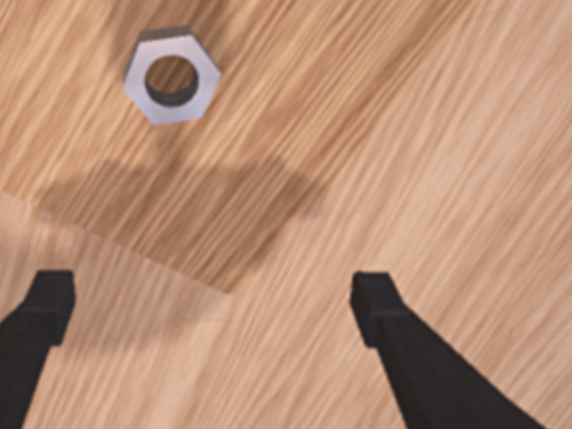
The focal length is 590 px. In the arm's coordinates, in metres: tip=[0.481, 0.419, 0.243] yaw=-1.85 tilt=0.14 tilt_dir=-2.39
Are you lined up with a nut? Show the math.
Nut: pixel (171, 101)
Going straight down, the gripper lands at: (171, 81)
Error right in the image ≈ -0.002 m
Error up in the image ≈ -0.006 m
Image right, in the arm's axes = (cos(yaw), sin(yaw)) = (cos(-1.85), sin(-1.85)) = (-0.276, -0.961)
Image up, in the arm's axes = (-sin(yaw), cos(yaw)) = (0.961, -0.276)
Move = error right × image right + error up × image up = -0.002 × (-0.276, -0.961) + (-0.006) × (0.961, -0.276) = (-0.005, 0.004) m
Target = tip + move = (0.481, 0.419) + (-0.005, 0.004) = (0.476, 0.423) m
Distance to move = √((-0.005)² + 0.004²) = 0.006 m
Lined up (within 0.02 m)? 0.006 < 0.02, so yes
